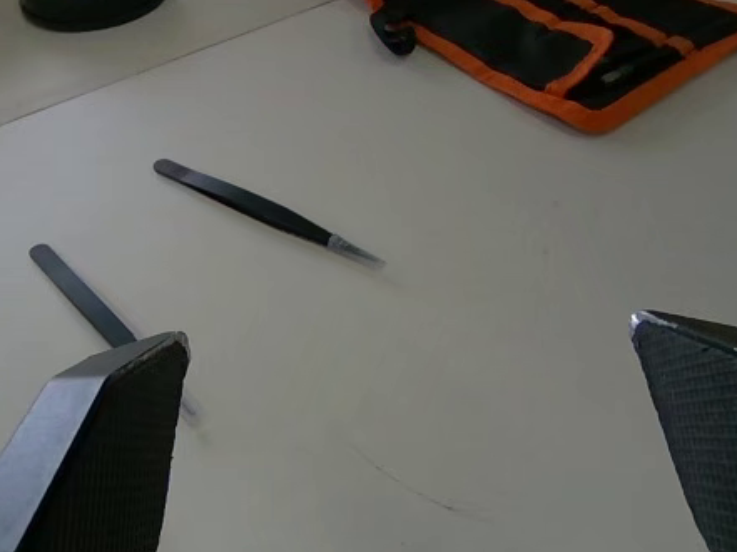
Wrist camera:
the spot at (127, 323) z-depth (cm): 23.0
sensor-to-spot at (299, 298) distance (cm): 24.0
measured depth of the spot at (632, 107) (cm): 31.3
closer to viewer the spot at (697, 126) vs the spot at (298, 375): spot at (298, 375)
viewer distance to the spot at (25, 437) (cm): 6.5
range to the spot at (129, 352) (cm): 8.7
